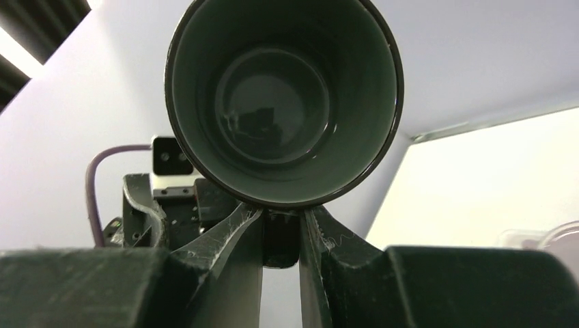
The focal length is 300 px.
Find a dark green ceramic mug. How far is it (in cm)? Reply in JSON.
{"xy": [284, 83], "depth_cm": 14.8}
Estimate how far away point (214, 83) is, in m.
0.138
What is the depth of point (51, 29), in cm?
226.8
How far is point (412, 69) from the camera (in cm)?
71.3
